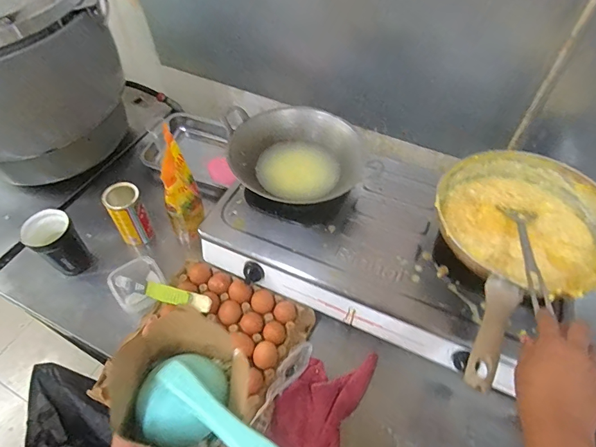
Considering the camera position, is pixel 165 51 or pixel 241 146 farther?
pixel 165 51

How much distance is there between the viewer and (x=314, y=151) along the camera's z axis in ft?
2.765

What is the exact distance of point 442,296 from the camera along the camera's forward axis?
2.250 ft

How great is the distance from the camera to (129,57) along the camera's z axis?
1342 millimetres

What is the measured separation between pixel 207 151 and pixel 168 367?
799mm

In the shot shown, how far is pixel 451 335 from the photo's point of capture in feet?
2.170

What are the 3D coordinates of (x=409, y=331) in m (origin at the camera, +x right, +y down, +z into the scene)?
(0.202, 0.195, 0.693)

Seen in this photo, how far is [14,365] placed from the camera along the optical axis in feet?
5.096

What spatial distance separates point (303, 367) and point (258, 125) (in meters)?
0.504

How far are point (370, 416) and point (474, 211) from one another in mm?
417

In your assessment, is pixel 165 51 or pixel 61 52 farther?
pixel 165 51

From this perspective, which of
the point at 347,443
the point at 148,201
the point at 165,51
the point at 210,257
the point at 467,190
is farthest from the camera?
the point at 165,51

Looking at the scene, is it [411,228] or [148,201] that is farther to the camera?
[148,201]

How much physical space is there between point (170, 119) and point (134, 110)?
207 mm

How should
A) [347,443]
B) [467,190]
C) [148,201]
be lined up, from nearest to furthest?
[347,443]
[467,190]
[148,201]

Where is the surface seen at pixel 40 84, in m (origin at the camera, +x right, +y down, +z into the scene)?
(-0.534, -0.288, 0.792)

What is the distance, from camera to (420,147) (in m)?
1.064

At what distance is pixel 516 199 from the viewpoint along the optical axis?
0.731m

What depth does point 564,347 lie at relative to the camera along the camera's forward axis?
15.89 inches

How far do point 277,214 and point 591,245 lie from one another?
580 millimetres

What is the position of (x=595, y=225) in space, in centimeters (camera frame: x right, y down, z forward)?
(52.8, 0.3, 67.7)

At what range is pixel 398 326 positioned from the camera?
0.701 m

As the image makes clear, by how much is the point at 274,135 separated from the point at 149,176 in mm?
415
